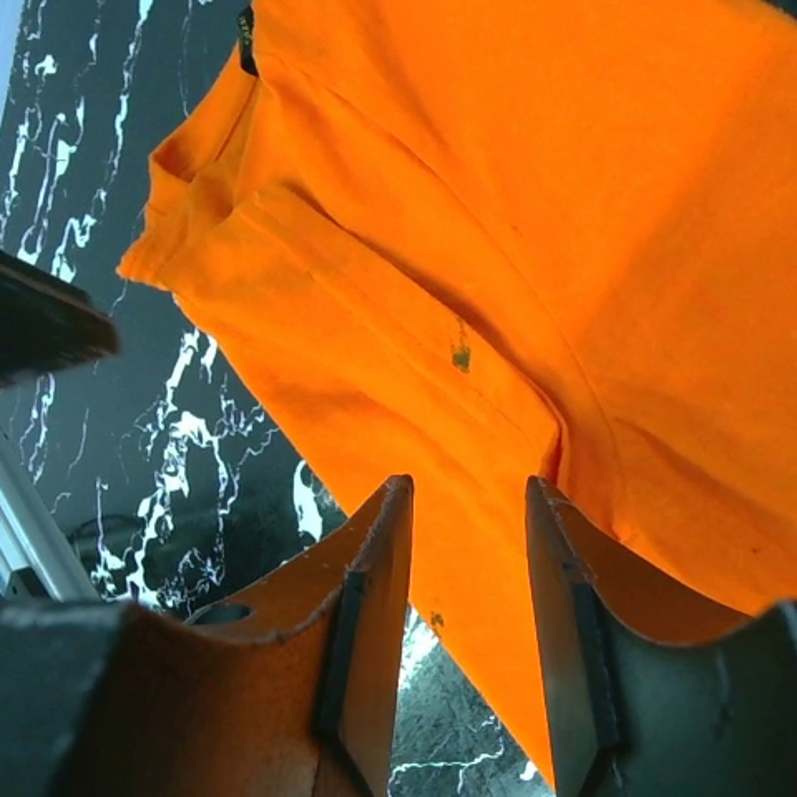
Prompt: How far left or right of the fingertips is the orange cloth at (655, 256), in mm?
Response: It comes to 49 millimetres to the right.

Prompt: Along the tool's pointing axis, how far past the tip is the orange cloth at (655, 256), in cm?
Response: I'd say 5.7 centimetres.

